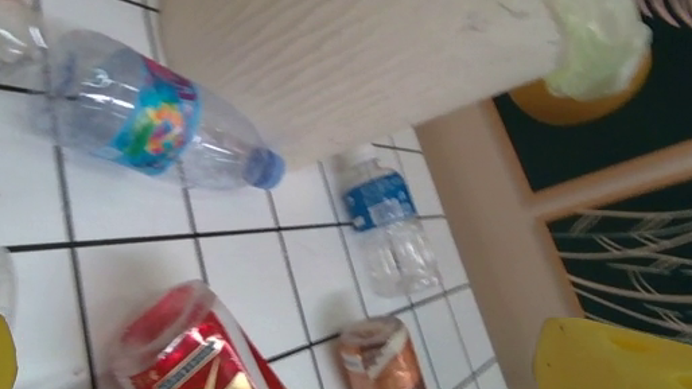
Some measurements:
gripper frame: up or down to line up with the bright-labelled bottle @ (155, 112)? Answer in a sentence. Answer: It's down.
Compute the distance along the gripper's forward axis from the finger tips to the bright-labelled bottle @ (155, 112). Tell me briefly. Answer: 22.1cm forward.
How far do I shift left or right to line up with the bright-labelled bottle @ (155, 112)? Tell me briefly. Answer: Something like 6.8cm to the left.
